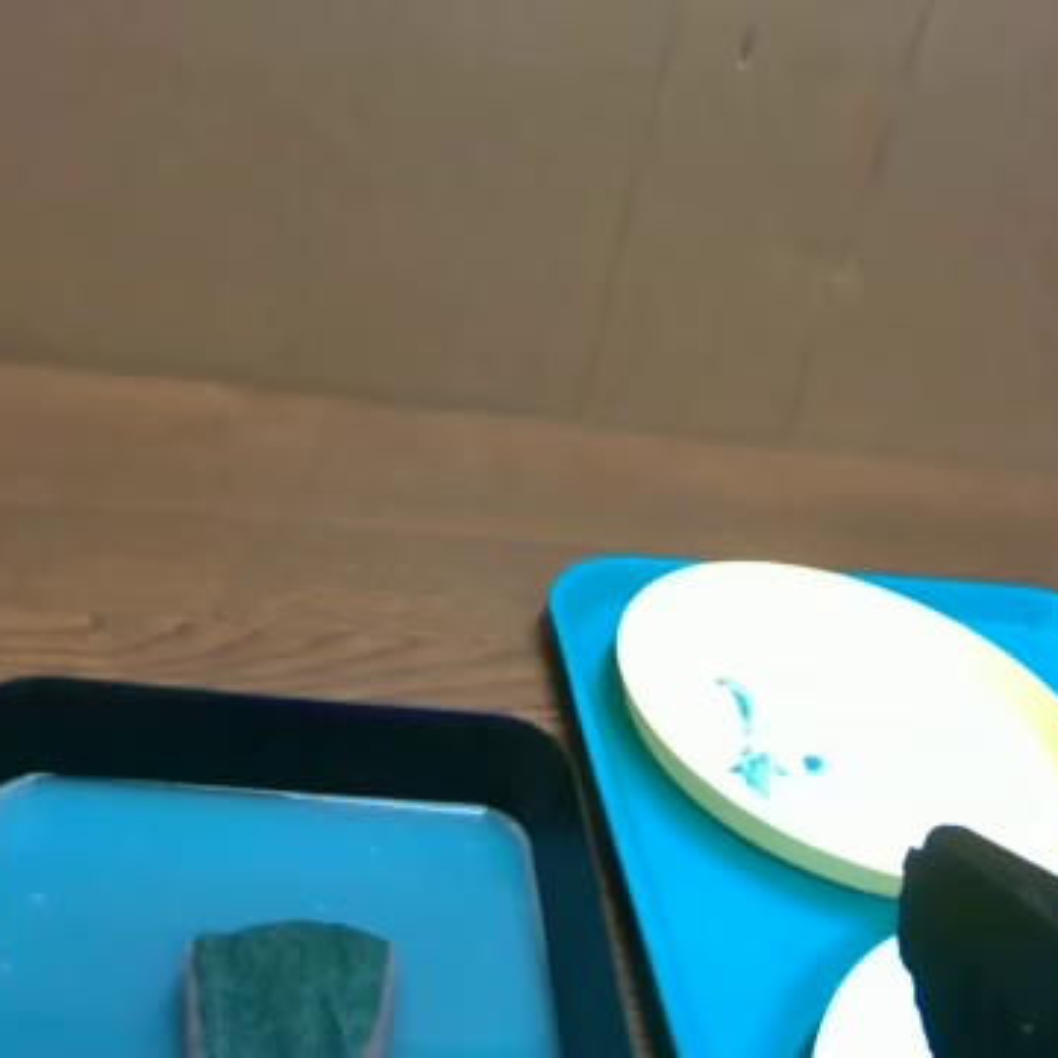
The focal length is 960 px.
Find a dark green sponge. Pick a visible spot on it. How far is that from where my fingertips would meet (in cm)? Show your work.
Where the fingertips would meet: pixel (434, 870), depth ≈ 9.5 cm
Dark green sponge: pixel (286, 985), depth ≈ 23.1 cm
Ahead = object depth - fingertip depth = 23.1 - 9.5 = 13.6 cm
Right of the fingertips ≈ -3.7 cm
Down from the fingertips ≈ 7.6 cm
Total distance = √(ahead² + right² + down²) = √(13.6² + (-3.7)² + 7.6²) = 16.0 cm
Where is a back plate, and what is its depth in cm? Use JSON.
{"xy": [853, 721], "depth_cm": 38.5}
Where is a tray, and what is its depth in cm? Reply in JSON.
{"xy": [603, 733], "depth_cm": 36.4}
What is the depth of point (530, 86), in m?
0.54
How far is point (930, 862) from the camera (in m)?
0.09
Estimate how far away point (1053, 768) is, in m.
0.36
